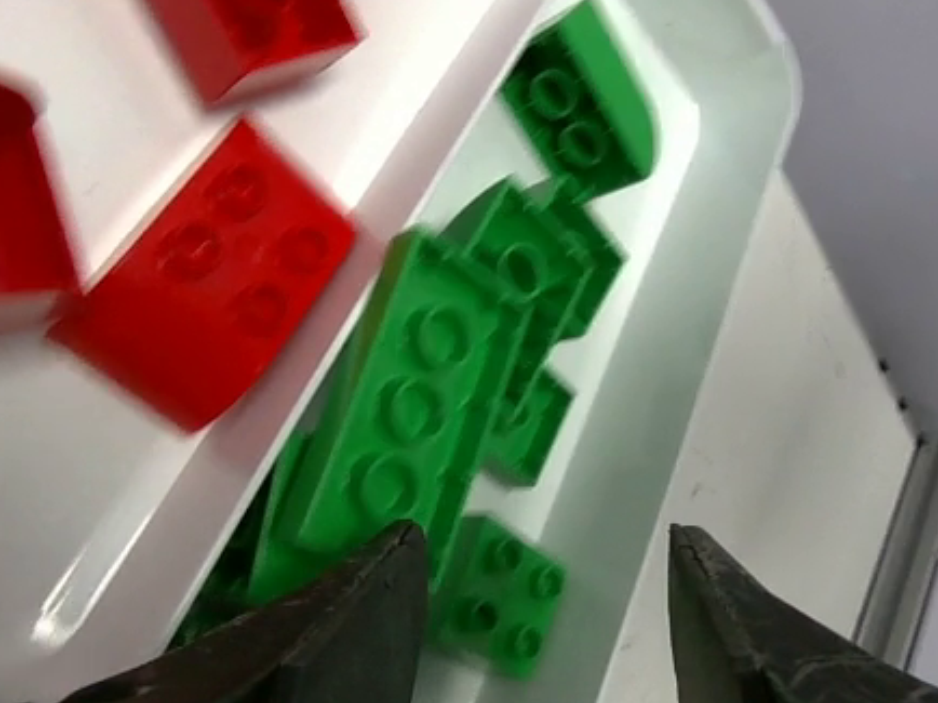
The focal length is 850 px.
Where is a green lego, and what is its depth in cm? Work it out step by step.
Location: (580, 104)
Edge pixels: (529, 135), (635, 77)
Size in the image = sqrt((635 - 529)^2 + (135 - 77)^2) = 121 px
True size ≈ 3.5 cm
Depth = focal length * true size / size in the image = 850 * 3.5 / 121 = 24.6 cm
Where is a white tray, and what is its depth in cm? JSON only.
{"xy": [65, 520], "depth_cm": 15.5}
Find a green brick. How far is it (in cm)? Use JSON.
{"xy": [398, 448], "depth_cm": 16.5}
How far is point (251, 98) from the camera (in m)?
0.18
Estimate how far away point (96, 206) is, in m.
0.16
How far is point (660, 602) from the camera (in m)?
0.28
